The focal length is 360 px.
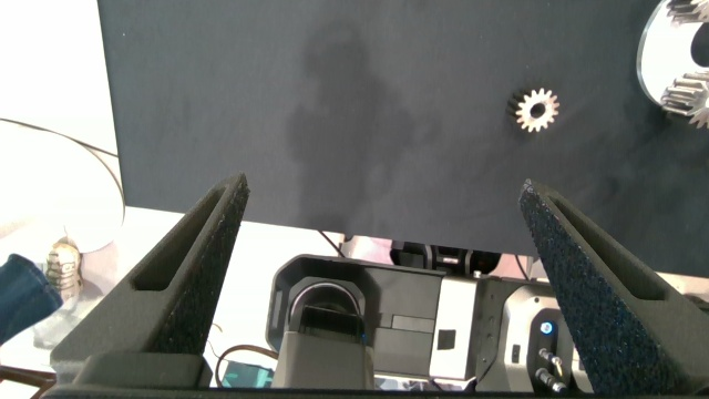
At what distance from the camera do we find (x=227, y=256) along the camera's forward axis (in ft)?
0.353

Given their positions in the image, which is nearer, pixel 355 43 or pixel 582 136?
pixel 355 43

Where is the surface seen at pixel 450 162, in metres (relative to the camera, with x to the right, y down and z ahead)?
(0.106, -0.040, 0.395)

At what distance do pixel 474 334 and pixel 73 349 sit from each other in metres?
0.533

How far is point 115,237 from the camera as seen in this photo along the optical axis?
122.5 cm

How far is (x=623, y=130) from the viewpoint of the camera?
0.383 metres

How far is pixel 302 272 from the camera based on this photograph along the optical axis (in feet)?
1.580

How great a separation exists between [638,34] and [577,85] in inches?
2.65

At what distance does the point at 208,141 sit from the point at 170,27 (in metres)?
0.113

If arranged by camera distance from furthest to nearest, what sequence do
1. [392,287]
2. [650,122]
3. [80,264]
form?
[80,264]
[392,287]
[650,122]

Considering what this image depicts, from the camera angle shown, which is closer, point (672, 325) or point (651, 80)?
point (672, 325)

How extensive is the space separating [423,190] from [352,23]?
0.617ft

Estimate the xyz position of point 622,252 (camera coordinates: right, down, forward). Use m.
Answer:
(0.068, 0.014, 0.091)

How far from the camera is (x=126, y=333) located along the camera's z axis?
0.209ft

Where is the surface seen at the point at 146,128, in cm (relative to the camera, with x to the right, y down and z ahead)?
(-21.9, -7.5, 37.6)

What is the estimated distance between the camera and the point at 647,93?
1.197 feet

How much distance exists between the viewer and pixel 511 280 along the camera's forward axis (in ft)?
1.745

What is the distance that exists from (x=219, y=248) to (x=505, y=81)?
1.150ft

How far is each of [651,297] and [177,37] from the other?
15.52 inches

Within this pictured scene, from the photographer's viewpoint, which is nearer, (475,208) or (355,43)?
(355,43)

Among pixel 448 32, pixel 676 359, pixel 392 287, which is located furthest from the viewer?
pixel 392 287

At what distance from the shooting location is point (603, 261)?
94 millimetres

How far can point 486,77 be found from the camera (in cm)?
35.9
